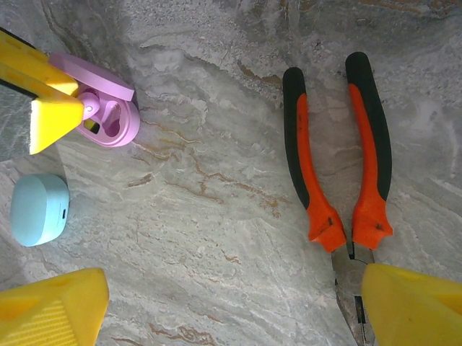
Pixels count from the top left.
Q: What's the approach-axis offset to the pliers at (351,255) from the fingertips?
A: 50 mm.
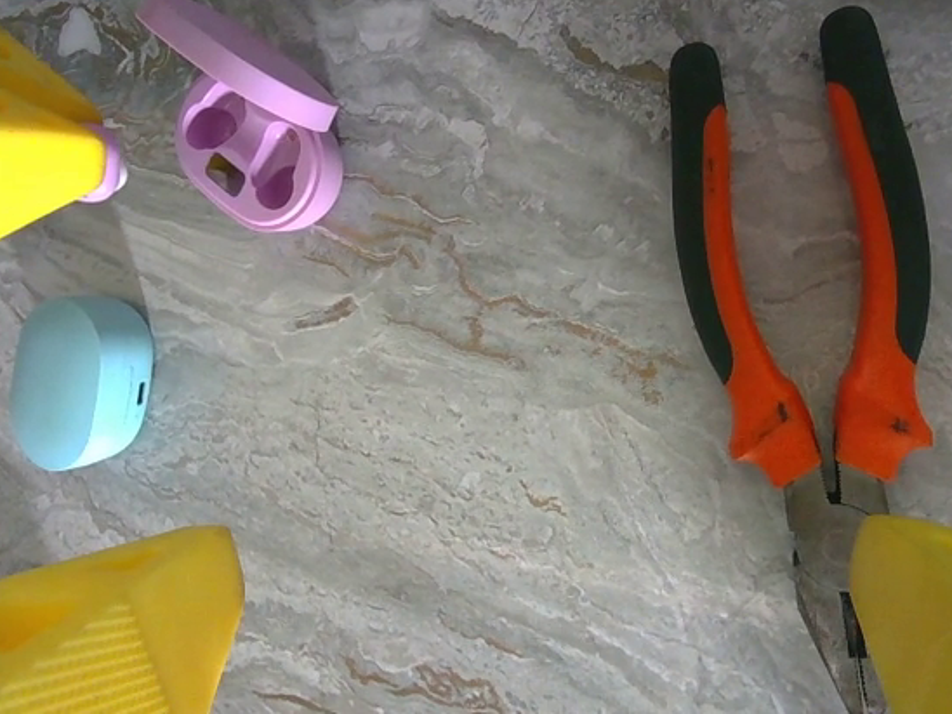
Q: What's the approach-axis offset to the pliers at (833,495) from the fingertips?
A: 51 mm.
